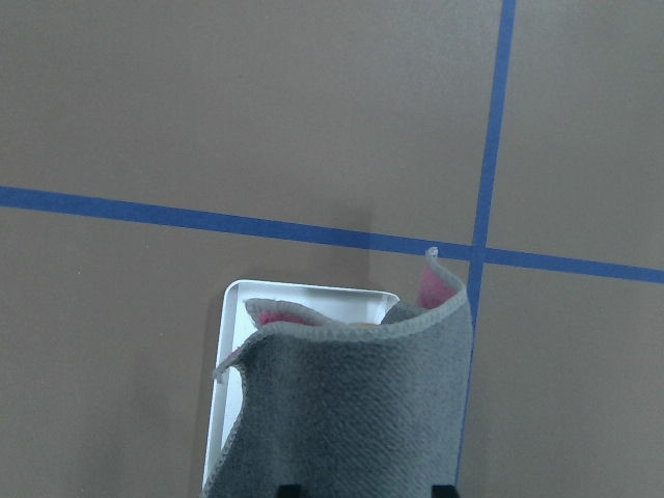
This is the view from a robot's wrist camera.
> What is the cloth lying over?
A white tray
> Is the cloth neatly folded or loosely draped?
Loosely draped
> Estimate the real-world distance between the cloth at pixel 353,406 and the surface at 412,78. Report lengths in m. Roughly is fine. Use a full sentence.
The distance of the cloth at pixel 353,406 from the surface at 412,78 is about 0.22 m.
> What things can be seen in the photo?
A grey-blue cloth with a pink underside, a white tray, a grey surface with crossing blue lines, and dark gripper tips at the bottom edge.
